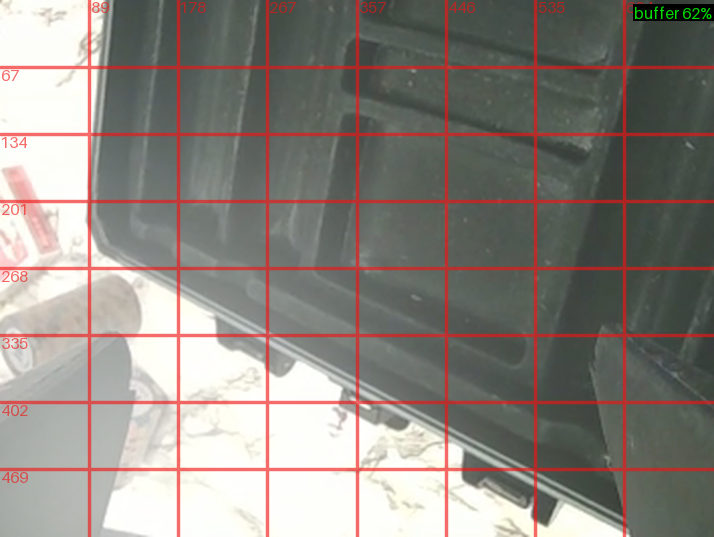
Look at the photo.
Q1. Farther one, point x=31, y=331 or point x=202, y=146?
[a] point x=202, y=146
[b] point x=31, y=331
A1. b

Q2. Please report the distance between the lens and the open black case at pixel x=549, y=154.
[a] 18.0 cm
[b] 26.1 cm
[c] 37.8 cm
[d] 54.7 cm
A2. b

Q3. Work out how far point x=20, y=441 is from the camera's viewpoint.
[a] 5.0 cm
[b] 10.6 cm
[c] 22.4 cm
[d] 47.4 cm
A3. b

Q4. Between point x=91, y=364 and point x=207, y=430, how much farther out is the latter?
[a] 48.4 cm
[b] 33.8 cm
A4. b

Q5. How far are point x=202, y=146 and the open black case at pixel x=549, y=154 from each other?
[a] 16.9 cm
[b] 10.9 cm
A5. a

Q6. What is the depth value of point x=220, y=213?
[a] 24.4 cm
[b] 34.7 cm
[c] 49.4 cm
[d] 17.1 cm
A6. b

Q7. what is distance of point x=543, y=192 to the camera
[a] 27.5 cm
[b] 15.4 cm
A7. a

